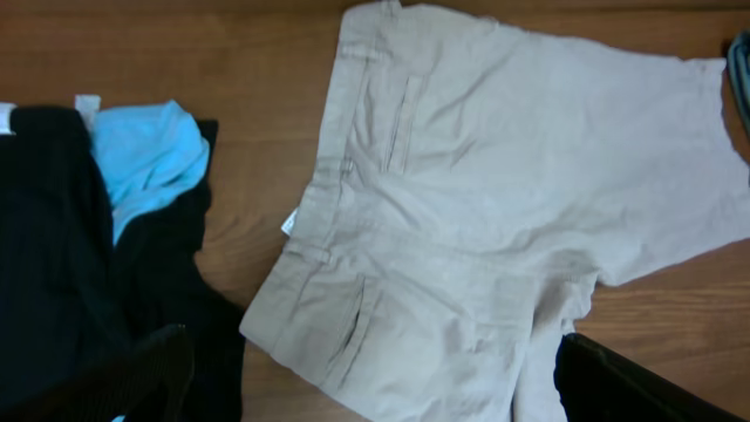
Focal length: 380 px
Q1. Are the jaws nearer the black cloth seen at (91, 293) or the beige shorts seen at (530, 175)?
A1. Among the black cloth seen at (91, 293) and the beige shorts, the end effector's fingertips are closer to the black cloth.

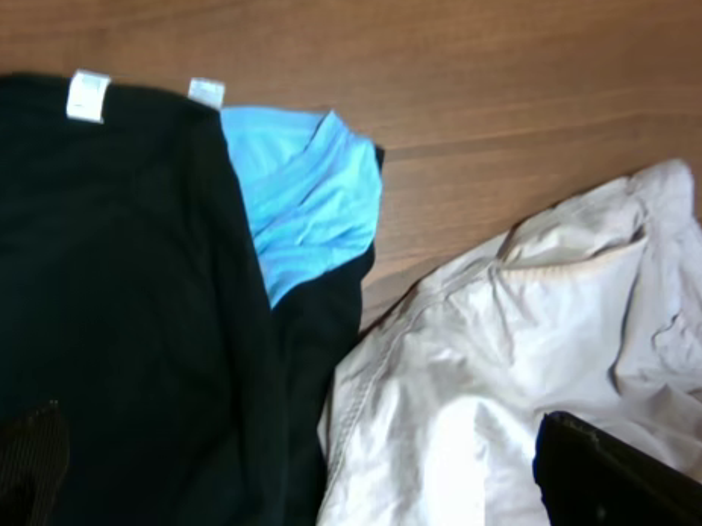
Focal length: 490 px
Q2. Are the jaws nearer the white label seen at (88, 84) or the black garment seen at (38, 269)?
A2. Among the white label seen at (88, 84) and the black garment seen at (38, 269), the end effector's fingertips are closer to the black garment.

